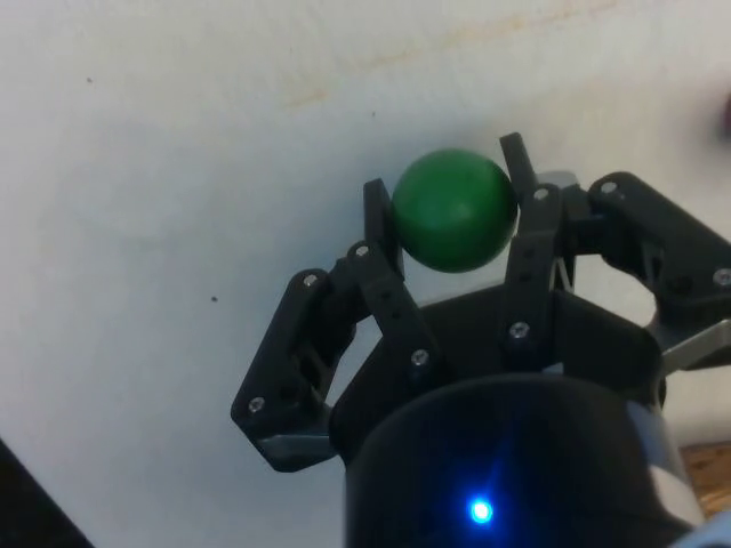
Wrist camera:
1. How far into the scene is the surface at (623,97), counting from the camera?
1. 28 cm
2. 14 cm
3. 8 cm
1
2. What distance is there between the surface at (326,75) and the surface at (592,139)?
1. 11 cm
2. 6 cm
1
3. How far from the camera would you say the surface at (493,138) is?
1. 6 cm
2. 13 cm
3. 29 cm
4. 3 cm
3
